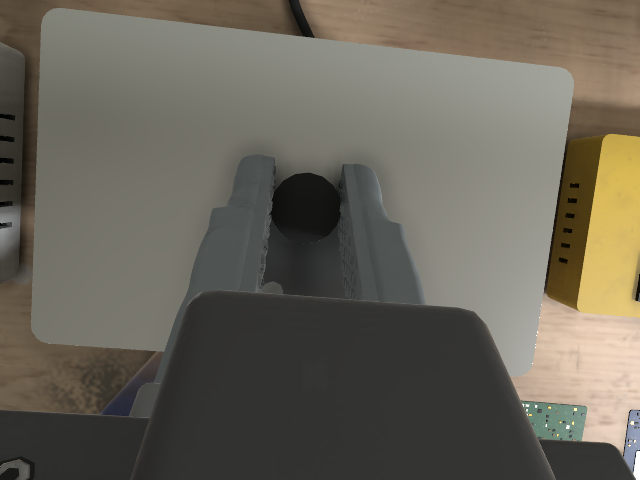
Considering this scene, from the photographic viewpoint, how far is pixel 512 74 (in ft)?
0.56

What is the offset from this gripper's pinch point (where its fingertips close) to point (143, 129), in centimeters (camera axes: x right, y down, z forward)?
(-5.4, -1.8, -0.1)

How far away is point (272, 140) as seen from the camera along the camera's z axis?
17.0cm

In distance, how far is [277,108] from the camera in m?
0.17

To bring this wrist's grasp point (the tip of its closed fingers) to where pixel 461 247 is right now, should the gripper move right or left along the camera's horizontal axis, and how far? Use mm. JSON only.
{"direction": "right", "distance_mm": 55}

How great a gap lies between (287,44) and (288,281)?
8.0 cm

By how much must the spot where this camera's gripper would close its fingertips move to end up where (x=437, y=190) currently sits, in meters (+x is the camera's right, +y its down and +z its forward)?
(0.046, 0.002, 0.008)

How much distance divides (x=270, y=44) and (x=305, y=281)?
0.266ft

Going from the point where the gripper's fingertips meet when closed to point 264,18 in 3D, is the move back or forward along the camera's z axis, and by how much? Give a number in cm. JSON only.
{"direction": "forward", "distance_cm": 13.3}

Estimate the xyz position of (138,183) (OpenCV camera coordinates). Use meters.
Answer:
(-0.061, -0.019, 0.169)

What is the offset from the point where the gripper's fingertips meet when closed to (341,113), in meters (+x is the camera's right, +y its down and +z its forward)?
(0.012, -0.024, 0.003)

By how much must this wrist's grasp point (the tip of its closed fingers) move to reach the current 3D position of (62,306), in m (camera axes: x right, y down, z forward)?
(-0.084, 0.042, 0.004)

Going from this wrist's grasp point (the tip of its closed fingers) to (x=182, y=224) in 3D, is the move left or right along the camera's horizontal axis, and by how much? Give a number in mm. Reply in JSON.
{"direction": "left", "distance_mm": 43}

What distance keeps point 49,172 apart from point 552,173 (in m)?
0.17

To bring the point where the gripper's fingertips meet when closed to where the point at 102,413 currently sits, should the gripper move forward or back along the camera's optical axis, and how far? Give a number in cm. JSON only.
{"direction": "forward", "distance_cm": 5.7}

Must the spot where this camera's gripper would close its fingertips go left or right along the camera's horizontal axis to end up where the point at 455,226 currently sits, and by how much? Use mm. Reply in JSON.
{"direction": "right", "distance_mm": 53}

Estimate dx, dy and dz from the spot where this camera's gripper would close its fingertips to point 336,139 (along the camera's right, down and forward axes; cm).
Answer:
(1.0, -1.5, 0.4)

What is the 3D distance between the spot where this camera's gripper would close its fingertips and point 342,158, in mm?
16

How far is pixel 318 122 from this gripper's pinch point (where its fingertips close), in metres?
0.02

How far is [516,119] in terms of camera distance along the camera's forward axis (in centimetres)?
17.4
